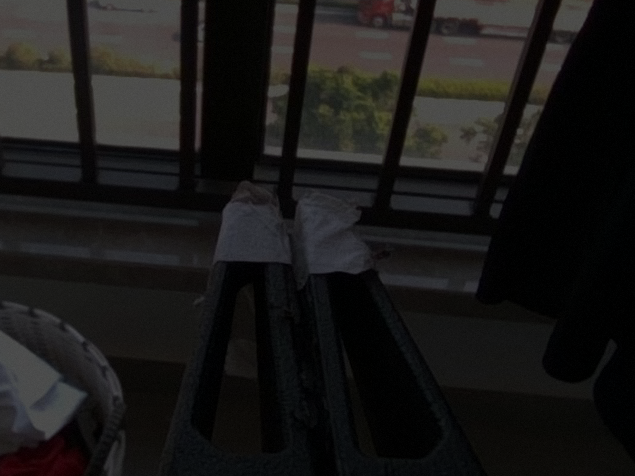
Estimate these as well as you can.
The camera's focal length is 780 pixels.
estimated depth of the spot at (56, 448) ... 28 inches
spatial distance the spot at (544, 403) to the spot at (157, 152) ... 26 inches
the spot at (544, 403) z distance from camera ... 46 inches
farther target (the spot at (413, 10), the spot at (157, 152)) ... the spot at (157, 152)
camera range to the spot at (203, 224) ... 41 inches
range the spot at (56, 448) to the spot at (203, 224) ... 16 inches
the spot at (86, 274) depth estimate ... 39 inches
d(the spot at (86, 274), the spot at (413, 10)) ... 20 inches
